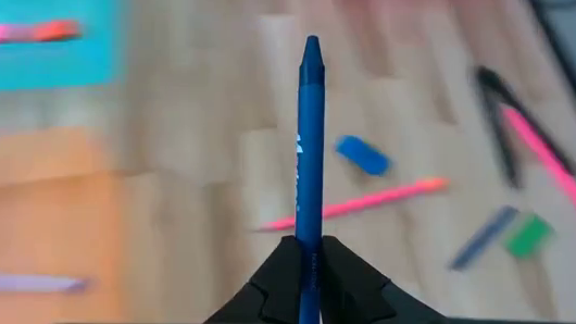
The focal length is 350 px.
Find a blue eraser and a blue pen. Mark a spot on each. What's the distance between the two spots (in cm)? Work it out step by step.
Blue eraser: at (353, 148), depth ≈ 34.9 cm
Blue pen: at (312, 70), depth ≈ 9.8 cm
Offset in the image plane ≈ 6.5 cm
Depth offset = 34.9 − 9.8 = 25.1 cm
Straight-line distance = √(offset in the image plane² + depth offset²) = √(6.5² + 25.1²) = 25.9 cm
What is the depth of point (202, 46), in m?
0.389
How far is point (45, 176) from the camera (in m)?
0.332
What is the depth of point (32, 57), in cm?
37.5
